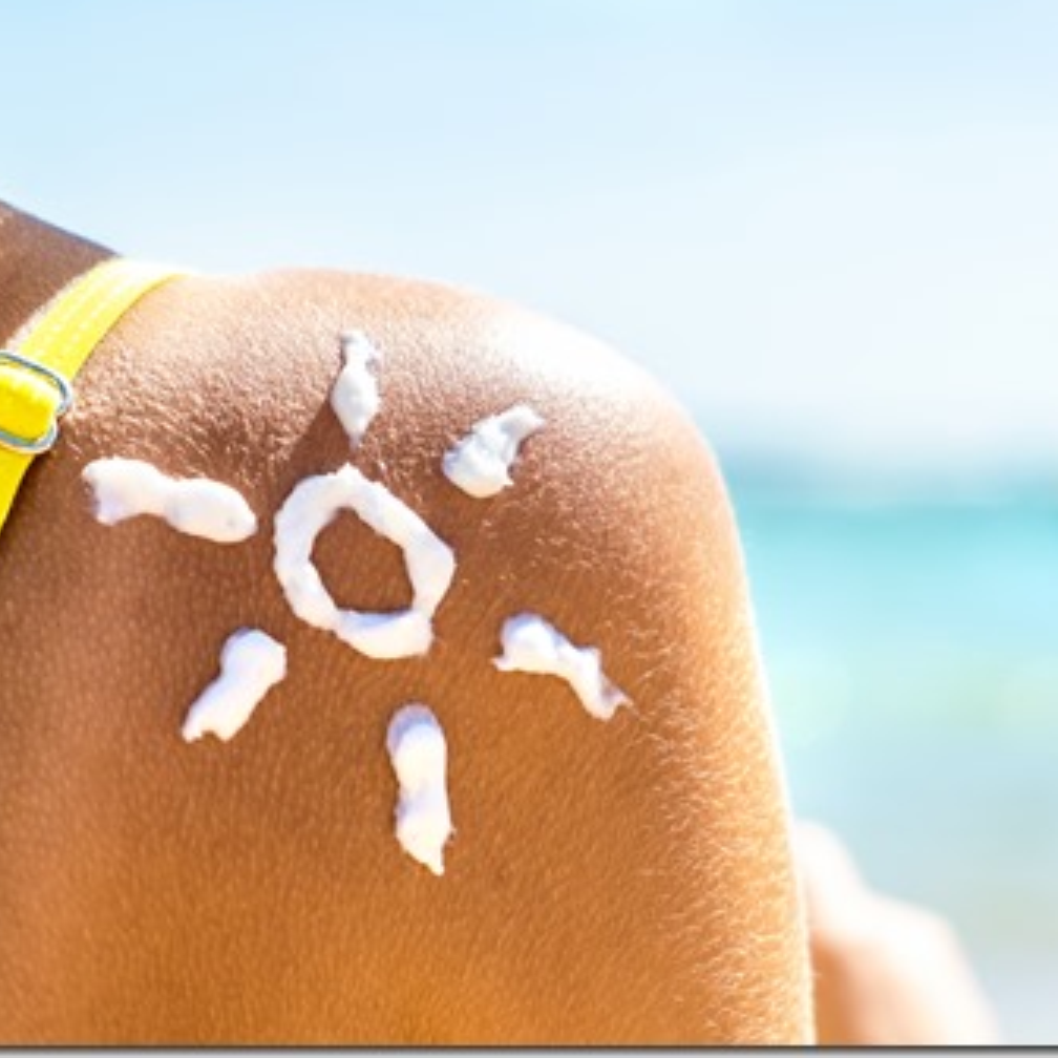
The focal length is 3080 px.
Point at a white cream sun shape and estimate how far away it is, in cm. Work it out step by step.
Pixel: (329, 615)
Endpoints: (108, 458), (612, 716)
Size in pixels = √((612 - 108)² + (716 - 458)²) = 566 px
Physical size ≈ 8.8 cm
Distance from the camera = focal length × physical size / size in pixels = 3080 × 8.8 / 566 = 47.9 cm
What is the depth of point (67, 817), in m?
0.47
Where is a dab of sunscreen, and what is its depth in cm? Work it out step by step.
Pixel: (385, 524)
Endpoints: (297, 486), (429, 647)
Size in pixels = √((429 - 297)² + (647 - 486)²) = 208 px
Physical size ≈ 3.3 cm
Distance from the camera = focal length × physical size / size in pixels = 3080 × 3.3 / 208 = 48.9 cm
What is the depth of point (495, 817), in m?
0.48
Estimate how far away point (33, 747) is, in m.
0.47
